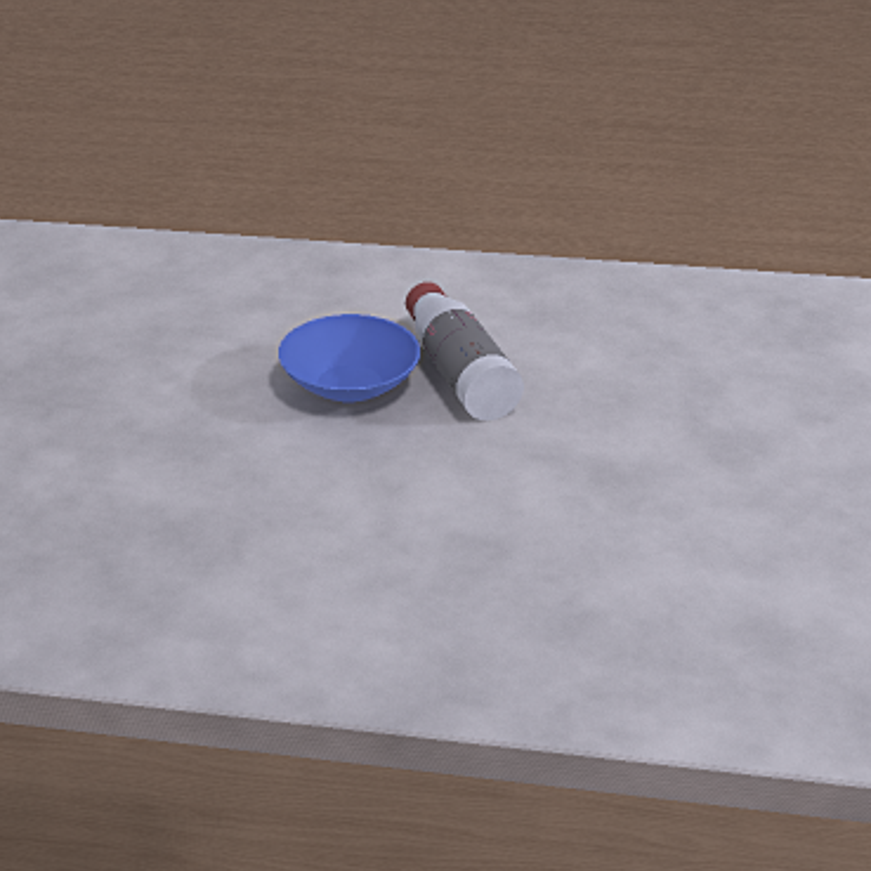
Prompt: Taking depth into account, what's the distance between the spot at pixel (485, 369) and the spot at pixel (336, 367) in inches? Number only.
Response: 5.0

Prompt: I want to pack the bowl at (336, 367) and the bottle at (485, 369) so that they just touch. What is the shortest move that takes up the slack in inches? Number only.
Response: 0.3

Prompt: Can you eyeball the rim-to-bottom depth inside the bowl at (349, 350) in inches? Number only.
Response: 1.0

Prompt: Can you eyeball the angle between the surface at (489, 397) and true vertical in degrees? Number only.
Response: 0

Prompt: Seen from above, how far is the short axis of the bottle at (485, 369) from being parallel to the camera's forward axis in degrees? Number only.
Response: 69

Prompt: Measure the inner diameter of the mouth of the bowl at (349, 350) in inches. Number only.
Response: 3.8

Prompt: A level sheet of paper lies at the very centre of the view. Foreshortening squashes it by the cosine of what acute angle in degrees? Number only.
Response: 55

